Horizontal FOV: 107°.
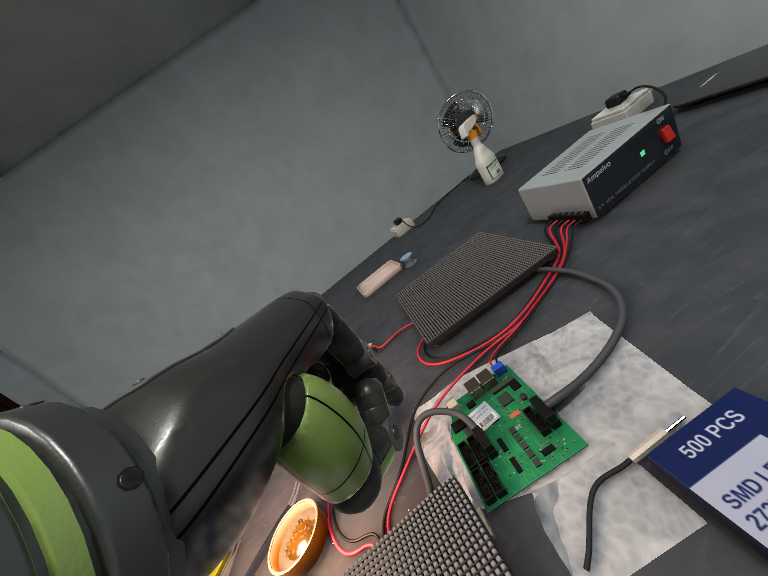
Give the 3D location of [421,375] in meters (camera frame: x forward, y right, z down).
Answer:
(0.432, 0.056, 0.132)

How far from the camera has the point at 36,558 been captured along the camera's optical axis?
0.039 m

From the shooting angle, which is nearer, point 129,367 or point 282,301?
point 282,301

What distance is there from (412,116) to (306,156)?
116.1 cm

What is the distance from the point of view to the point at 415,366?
45.8cm

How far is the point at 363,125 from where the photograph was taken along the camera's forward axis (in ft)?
9.290

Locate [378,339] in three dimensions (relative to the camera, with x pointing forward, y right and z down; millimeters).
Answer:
(610, -12, 110)

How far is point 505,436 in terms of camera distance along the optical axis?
27.8 centimetres

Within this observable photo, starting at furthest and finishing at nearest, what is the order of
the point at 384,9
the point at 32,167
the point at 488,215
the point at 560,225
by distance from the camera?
the point at 384,9, the point at 32,167, the point at 488,215, the point at 560,225

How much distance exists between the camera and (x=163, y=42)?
85.64 inches

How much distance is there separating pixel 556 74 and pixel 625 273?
7.792 ft

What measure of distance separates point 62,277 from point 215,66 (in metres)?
2.228

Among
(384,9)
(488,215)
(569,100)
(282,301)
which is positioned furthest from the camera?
(384,9)

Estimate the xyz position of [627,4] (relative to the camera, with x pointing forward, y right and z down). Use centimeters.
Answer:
(148.2, 125.8, -146.5)

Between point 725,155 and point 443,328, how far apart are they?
0.462 meters

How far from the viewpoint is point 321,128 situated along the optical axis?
2741 mm

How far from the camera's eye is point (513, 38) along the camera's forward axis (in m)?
2.061

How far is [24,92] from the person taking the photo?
1.817 metres

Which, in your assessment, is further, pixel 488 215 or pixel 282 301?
pixel 488 215

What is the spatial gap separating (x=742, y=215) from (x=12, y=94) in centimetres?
326.9

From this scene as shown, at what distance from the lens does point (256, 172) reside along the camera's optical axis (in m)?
2.675

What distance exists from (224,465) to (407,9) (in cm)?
370.6

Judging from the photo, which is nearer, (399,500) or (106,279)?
(399,500)
